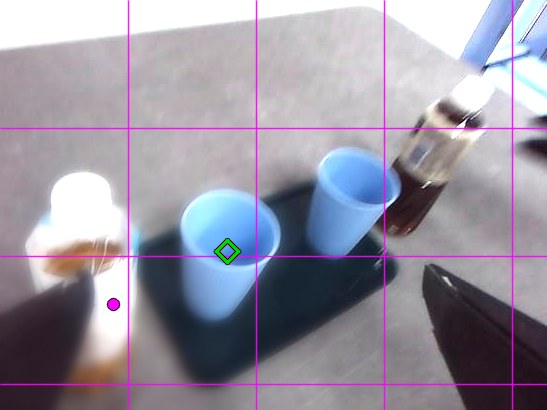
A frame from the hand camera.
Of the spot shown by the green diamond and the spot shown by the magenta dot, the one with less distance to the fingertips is the spot shown by the magenta dot.
